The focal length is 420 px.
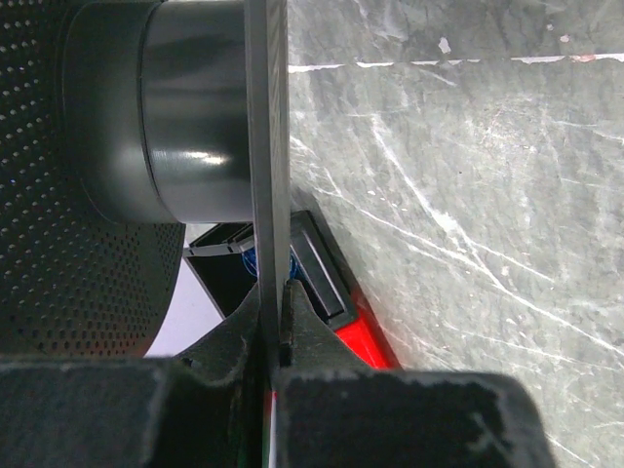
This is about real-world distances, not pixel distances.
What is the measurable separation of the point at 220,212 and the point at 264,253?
0.071m

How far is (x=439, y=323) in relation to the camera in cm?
37.9

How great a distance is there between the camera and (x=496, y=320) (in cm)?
33.2

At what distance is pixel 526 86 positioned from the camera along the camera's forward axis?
0.226 metres

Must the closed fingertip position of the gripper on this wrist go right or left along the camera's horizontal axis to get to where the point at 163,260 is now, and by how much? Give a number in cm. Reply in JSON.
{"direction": "left", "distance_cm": 6.0}

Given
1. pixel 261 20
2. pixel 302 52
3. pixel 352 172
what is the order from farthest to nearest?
pixel 352 172 → pixel 302 52 → pixel 261 20

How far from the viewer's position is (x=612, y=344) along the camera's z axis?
10.93 inches

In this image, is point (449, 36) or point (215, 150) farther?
point (449, 36)

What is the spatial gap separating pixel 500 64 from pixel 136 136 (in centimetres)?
19.1

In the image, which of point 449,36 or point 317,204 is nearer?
point 449,36

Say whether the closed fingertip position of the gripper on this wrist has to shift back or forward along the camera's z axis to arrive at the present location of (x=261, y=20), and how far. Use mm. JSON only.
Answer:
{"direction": "back", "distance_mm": 78}

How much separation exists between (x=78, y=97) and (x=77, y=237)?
0.048m

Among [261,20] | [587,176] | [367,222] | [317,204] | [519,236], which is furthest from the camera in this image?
[317,204]

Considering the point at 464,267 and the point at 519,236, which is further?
the point at 464,267

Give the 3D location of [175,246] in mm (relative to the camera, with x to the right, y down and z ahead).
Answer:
(-69, 6, 210)

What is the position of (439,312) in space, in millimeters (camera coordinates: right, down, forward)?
(111, 69, 371)

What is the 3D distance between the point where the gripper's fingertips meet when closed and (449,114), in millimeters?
175

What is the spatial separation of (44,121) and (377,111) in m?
0.216

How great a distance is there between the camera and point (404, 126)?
0.947 feet

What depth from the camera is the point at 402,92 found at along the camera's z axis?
275mm

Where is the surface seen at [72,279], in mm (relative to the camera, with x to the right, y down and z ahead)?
(-84, 16, 144)

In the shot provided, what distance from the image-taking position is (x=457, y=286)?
1.112 feet

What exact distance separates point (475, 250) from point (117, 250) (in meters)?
0.242

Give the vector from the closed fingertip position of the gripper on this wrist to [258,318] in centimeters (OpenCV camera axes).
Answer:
(-0.2, 0.2, -4.7)

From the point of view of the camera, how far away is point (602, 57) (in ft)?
0.650

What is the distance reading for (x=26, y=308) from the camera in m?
0.125

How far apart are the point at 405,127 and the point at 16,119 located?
0.748 ft
